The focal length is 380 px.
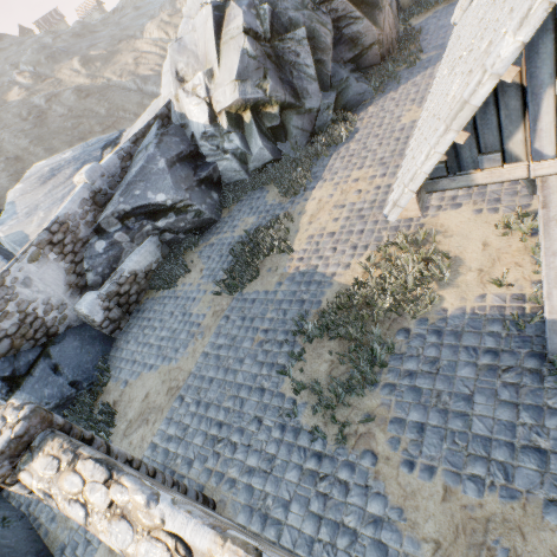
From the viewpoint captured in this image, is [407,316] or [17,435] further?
[407,316]

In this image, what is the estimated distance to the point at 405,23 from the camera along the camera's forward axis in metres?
15.7

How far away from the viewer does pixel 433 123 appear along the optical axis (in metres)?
3.29

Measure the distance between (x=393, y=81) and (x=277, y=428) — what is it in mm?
11903

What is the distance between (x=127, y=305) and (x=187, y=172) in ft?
15.6

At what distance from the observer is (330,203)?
379 inches

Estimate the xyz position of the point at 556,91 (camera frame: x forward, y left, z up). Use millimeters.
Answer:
(2487, -1773, 1192)

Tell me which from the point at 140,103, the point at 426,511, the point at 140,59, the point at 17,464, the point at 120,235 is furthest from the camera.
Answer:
the point at 140,59

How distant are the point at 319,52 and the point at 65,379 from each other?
12075 millimetres

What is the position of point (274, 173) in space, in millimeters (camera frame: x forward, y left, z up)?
(11703, 119, 3228)

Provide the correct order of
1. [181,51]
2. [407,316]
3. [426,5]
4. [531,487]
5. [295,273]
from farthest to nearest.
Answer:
1. [426,5]
2. [181,51]
3. [295,273]
4. [407,316]
5. [531,487]

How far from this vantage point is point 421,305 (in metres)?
6.15

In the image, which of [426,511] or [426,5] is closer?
[426,511]

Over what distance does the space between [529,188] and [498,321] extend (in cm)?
266

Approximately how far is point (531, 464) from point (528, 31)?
4.25m

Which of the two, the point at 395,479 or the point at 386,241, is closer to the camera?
the point at 395,479

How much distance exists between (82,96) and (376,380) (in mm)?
53627

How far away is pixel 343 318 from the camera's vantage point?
6.54m

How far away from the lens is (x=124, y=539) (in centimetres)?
254

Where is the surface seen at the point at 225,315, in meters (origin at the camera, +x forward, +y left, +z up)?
(8.61, 1.22, -0.84)

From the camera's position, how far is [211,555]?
2.21 meters

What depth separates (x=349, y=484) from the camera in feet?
16.2

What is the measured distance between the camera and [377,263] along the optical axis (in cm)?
744
